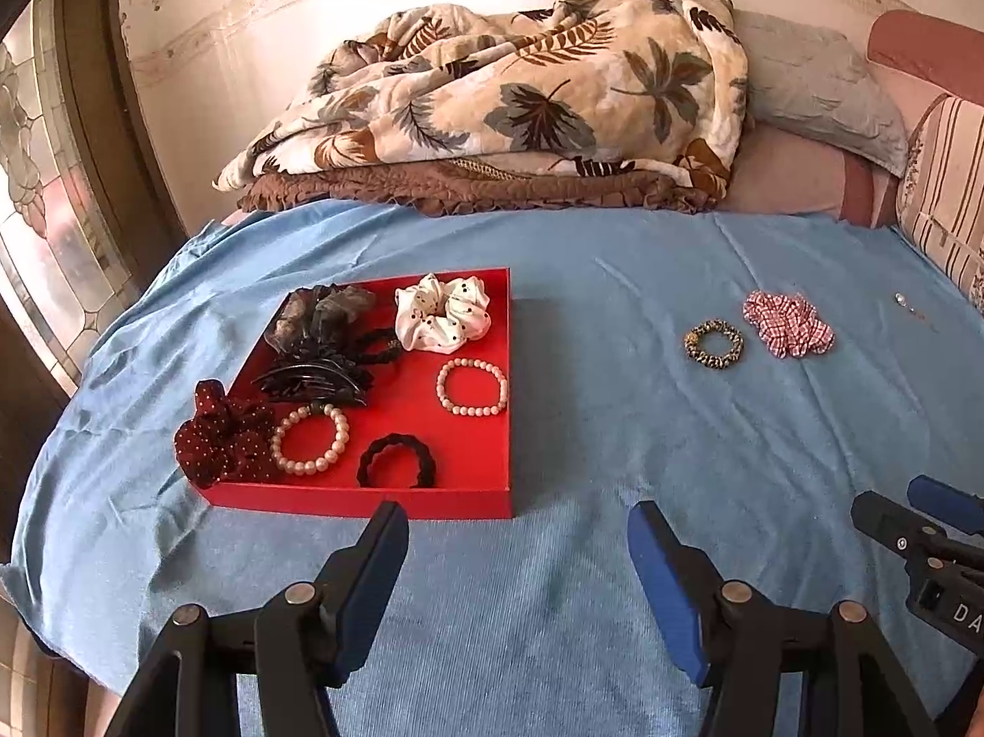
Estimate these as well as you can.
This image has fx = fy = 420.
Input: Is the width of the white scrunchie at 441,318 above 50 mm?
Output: yes
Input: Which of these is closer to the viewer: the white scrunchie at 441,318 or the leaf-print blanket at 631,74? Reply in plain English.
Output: That's the white scrunchie.
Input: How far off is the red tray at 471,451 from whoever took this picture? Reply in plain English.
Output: The camera is 281 mm from the red tray at 471,451.
